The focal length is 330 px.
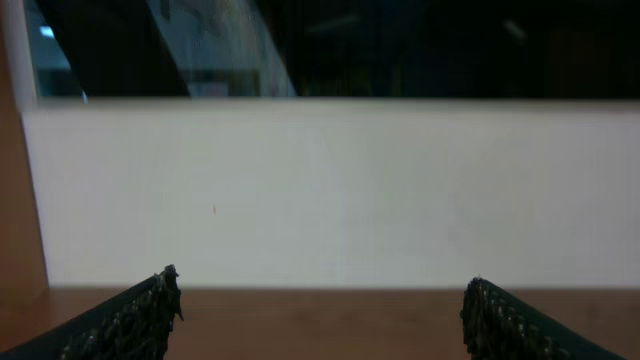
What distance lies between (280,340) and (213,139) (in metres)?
0.373

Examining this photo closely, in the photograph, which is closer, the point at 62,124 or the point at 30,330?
the point at 30,330

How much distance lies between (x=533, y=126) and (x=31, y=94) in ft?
3.140

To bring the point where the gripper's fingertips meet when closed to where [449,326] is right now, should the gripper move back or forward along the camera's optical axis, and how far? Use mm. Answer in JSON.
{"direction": "forward", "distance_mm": 439}

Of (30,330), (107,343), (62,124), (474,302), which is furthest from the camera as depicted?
(62,124)

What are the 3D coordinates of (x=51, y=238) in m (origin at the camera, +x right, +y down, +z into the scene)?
(-0.540, 0.117, 0.640)

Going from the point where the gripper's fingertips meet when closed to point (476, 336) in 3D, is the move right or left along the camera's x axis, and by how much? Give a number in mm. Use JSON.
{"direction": "right", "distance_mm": 43}

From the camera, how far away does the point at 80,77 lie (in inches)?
24.65

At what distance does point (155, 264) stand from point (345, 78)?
530 millimetres

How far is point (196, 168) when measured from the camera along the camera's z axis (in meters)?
0.623

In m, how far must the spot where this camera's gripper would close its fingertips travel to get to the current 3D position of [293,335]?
0.469

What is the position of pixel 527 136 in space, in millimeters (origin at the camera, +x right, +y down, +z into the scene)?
(397, -84, 626)

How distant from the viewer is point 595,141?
24.84 inches

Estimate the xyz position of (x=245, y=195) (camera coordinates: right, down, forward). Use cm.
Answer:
(-15.0, 3.0, 63.2)

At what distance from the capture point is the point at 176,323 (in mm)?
537

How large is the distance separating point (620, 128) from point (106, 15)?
101.6cm

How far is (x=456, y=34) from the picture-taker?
24.21 inches

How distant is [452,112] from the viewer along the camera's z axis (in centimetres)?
61.6

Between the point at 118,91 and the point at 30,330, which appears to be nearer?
the point at 30,330

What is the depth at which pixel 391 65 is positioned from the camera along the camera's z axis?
625 millimetres

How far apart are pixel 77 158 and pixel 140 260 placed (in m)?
0.230

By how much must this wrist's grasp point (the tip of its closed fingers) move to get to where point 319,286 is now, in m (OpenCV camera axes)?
(-0.006, 0.184, 0.568)

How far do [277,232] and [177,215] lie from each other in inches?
7.82

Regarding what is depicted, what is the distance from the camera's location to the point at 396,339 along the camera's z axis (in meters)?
0.502

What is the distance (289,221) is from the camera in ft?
2.104

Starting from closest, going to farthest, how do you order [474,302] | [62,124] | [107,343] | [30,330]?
1. [107,343]
2. [474,302]
3. [30,330]
4. [62,124]
